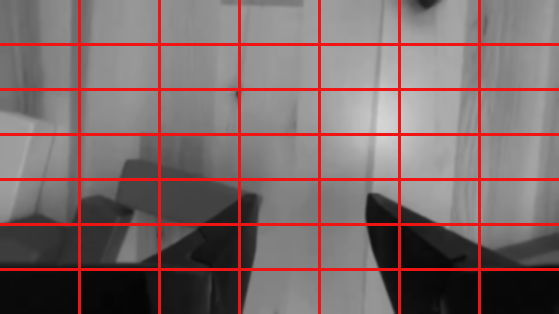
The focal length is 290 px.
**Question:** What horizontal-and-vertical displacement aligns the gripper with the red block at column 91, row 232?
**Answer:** 0.113 metres to the left, 0.034 metres down

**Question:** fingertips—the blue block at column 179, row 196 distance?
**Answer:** 0.075 metres

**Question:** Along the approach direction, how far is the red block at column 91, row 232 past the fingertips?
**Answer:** 0.031 metres

